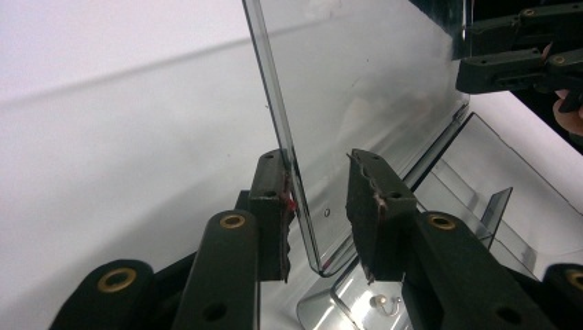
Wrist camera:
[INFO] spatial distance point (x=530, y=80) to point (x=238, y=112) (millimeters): 180
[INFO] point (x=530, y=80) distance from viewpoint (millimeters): 180
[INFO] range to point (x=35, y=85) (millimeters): 148
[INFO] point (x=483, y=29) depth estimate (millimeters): 204
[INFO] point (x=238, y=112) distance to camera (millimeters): 190
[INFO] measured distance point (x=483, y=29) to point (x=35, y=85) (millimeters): 272
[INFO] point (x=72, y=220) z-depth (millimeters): 125
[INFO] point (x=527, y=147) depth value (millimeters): 316
